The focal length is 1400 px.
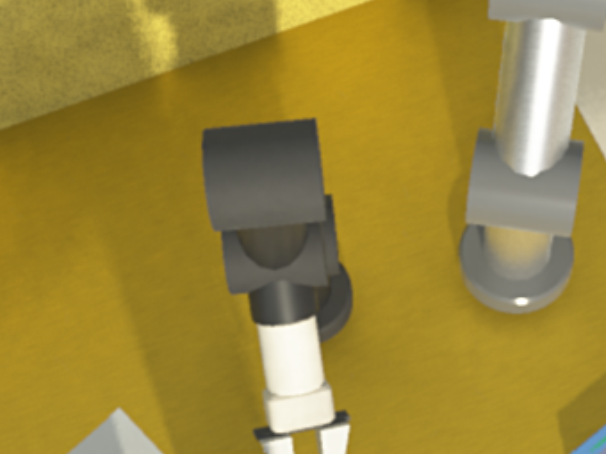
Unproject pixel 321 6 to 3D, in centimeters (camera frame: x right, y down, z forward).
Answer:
(2.5, -28.4, 179.9)

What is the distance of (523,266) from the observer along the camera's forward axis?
61.40 inches

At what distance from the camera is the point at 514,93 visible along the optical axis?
4.509ft

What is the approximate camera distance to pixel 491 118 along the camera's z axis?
1.73 metres

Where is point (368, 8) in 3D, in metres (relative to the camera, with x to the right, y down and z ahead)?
(0.085, -0.286, 1.820)

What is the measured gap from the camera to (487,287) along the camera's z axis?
159.1 centimetres

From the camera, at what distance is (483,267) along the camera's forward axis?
5.258 feet

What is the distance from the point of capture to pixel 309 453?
1.56 m

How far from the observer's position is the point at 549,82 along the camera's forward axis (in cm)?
135.4

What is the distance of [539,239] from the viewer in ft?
4.95

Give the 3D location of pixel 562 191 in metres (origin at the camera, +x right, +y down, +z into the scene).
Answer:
(0.263, -0.036, 1.407)

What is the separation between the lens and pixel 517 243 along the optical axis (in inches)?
59.27
